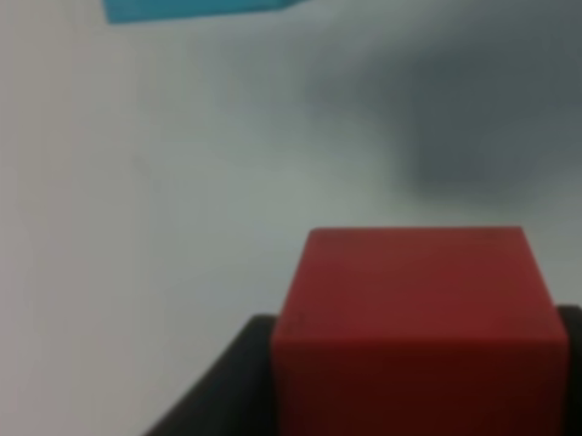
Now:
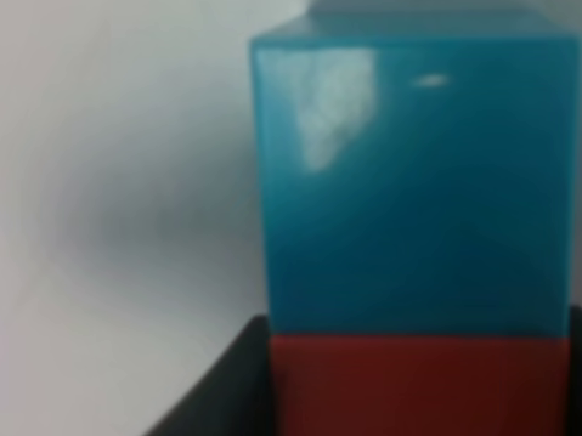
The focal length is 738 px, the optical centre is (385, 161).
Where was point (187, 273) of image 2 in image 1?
[97, 81]
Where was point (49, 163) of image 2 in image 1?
[3, 7]
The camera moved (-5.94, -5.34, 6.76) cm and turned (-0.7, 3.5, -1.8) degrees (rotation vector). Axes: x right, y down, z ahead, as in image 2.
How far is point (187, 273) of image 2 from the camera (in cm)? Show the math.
In image 1: (97, 81)
Lens distortion: small
With the camera's turn undone = (97, 81) rotated by (0.7, -3.5, 1.8) degrees = (46, 60)
Shift in y = 60 - 273 = -213 px
Pixels from centre = 60 - 161 = -101 px
Depth = (focal length · move down - pixels from centre · move ahead) / shift = (738 · (-5.34) - (-101) · 6.76) / (-213) = (-3940.92 - (-682.76)) / (-213) = -3258.16 / (-213) = 15.3 cm
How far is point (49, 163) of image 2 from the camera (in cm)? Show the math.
In image 1: (3, 7)
Lens distortion: small
With the camera's turn undone = (3, 7) rotated by (0.7, -3.5, 1.8) degrees = (-52, -21)
Shift in y = -21 - 163 = -184 px
Pixels from centre = -21 - 161 = -182 px
Depth = (focal length · move down - pixels from centre · move ahead) / shift = (738 · (-5.34) - (-182) · 6.76) / (-184) = (-3940.92 - (-1230.32)) / (-184) = -2710.6 / (-184) = 14.7 cm
